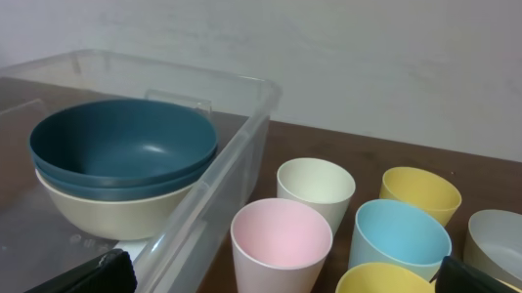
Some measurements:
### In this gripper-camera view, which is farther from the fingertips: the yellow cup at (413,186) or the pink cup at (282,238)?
the yellow cup

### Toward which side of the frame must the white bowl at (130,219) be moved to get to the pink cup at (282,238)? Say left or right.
right

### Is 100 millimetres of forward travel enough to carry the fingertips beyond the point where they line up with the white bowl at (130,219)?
no

